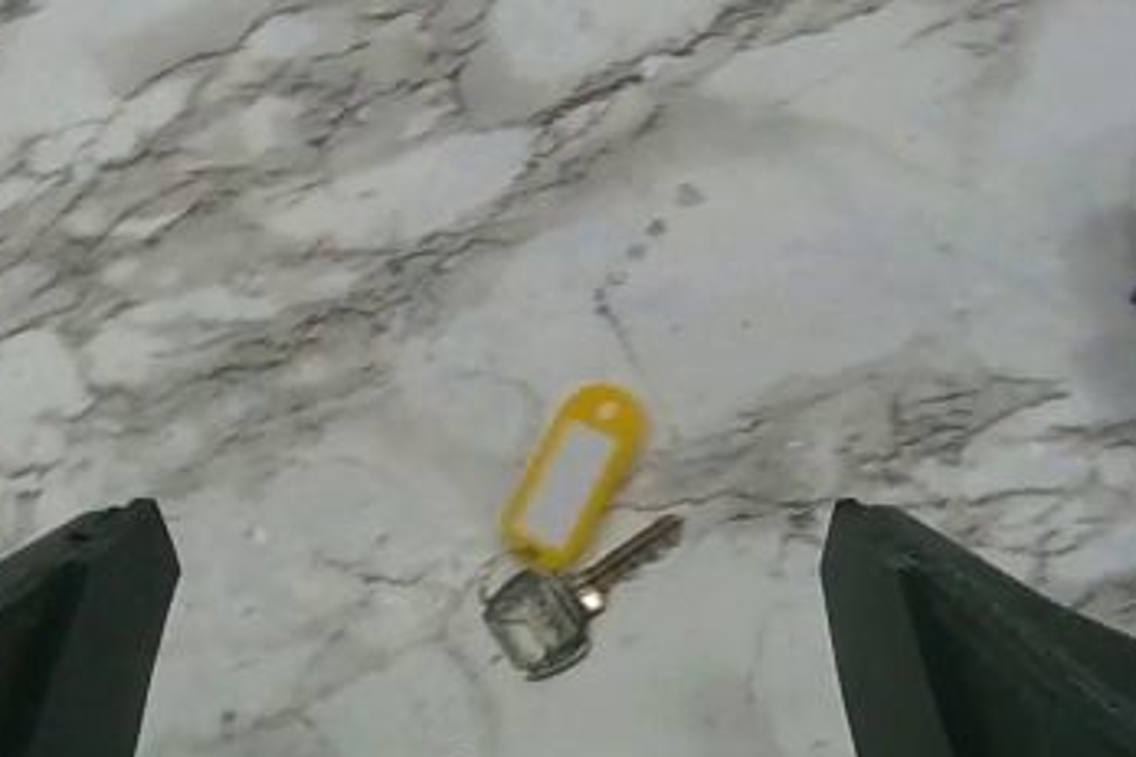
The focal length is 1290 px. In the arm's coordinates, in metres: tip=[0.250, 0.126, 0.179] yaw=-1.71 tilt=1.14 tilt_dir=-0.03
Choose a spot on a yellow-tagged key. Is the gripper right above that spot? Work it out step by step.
Yellow-tagged key: at (581, 463)
Where the gripper would land: (686, 630)
Gap right in the picture ≈ -0.024 m
Gap up in the picture ≈ 0.040 m
Picture right, in the arm's axes = (cos(yaw), sin(yaw)) = (cos(-1.71), sin(-1.71)) = (-0.139, -0.990)
Picture up, in the arm's axes = (-sin(yaw), cos(yaw)) = (0.990, -0.139)
Move = gap right · picture right + gap up · picture up = -0.024 · (-0.139, -0.990) + 0.040 · (0.990, -0.139) = (0.043, 0.018) m
Goal = tip + move = (0.250, 0.126) + (0.043, 0.018) = (0.293, 0.144) m
Distance to move = √(0.043² + 0.018²) = 0.047 m
Lined up (within 0.02 m)? 0.047 ≥ 0.02, so no
